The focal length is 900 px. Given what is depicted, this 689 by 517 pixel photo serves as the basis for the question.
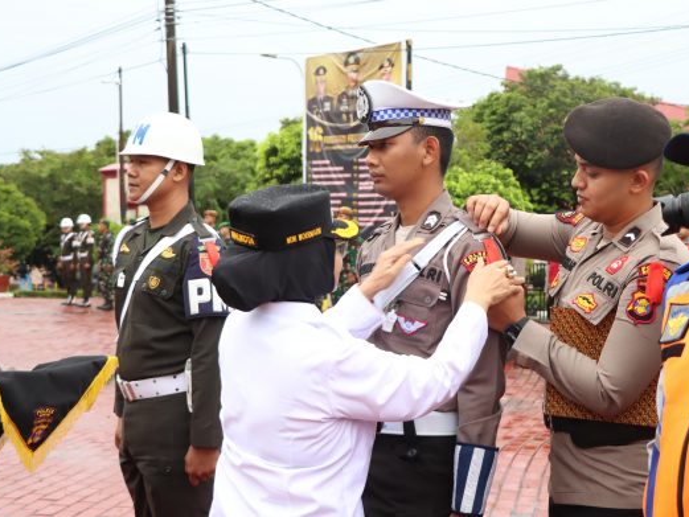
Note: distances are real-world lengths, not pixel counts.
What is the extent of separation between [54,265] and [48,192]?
12475 millimetres

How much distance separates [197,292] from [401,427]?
126cm

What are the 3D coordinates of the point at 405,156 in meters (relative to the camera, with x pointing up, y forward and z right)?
(0.35, 3.05, 0.21)

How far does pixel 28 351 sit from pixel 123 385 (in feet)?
38.2

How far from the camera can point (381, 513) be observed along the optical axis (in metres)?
2.89

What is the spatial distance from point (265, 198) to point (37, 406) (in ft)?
5.42

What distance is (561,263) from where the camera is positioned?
3104mm

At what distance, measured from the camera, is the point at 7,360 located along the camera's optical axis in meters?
13.5

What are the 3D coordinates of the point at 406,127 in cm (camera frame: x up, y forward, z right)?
(45, 305, 21)

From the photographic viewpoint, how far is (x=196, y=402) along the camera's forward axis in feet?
12.2

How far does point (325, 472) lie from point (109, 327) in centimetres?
1657

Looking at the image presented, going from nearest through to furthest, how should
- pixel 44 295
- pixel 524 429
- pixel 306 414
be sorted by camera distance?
pixel 306 414
pixel 524 429
pixel 44 295

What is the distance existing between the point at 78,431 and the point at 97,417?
29.0 inches

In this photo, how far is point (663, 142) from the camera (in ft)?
8.87

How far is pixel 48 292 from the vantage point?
31.2 m

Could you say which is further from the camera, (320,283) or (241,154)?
(241,154)

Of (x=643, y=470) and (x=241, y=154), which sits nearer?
(x=643, y=470)

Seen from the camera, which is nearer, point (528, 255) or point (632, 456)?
point (632, 456)

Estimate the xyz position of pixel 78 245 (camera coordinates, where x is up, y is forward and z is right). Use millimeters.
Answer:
(320, 21955, -6408)

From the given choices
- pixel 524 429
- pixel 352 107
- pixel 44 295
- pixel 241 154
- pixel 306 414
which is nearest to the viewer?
pixel 306 414

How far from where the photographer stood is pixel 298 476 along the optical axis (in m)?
2.35

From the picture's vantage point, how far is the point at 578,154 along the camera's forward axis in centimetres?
269

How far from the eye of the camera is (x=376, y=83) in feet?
10.3
